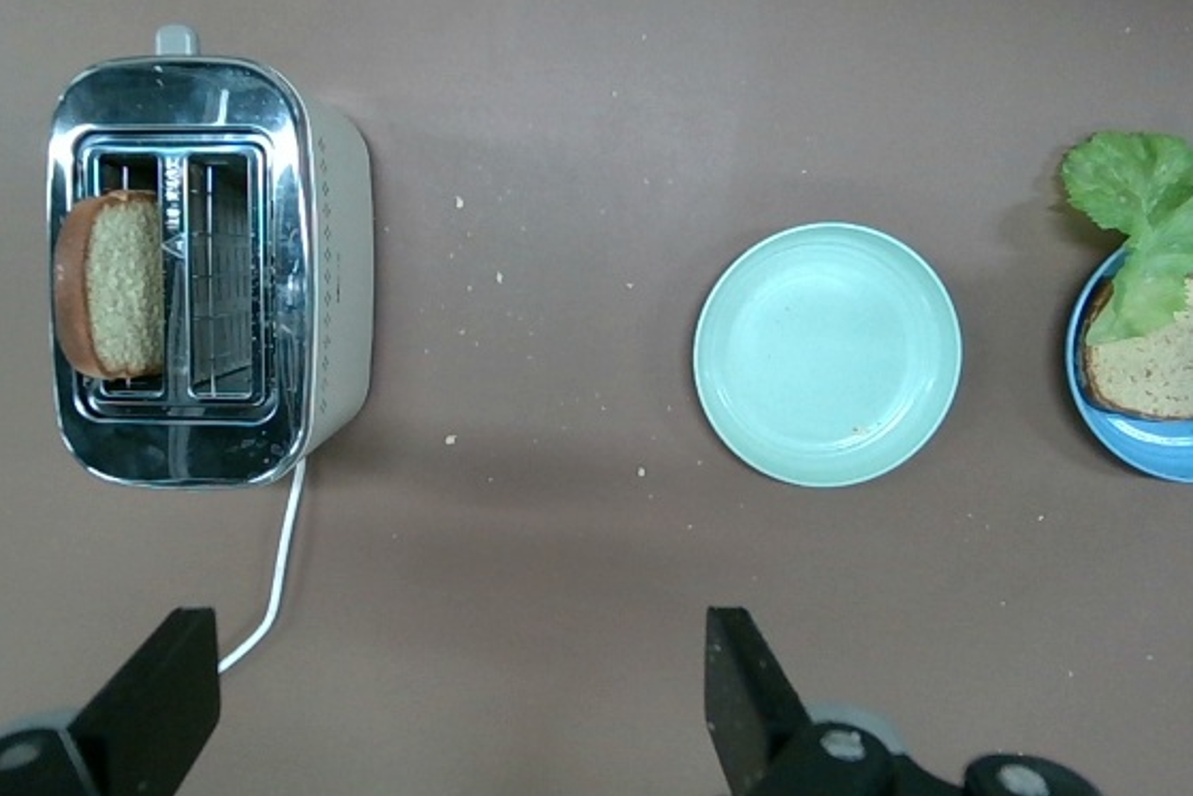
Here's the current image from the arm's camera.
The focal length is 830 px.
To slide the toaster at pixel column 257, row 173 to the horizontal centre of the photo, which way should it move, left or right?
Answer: right
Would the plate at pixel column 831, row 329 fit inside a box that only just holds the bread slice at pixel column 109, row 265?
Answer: no
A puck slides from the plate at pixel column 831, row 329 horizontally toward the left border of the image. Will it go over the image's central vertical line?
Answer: yes
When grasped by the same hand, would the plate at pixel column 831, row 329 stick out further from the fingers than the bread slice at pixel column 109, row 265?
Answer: yes
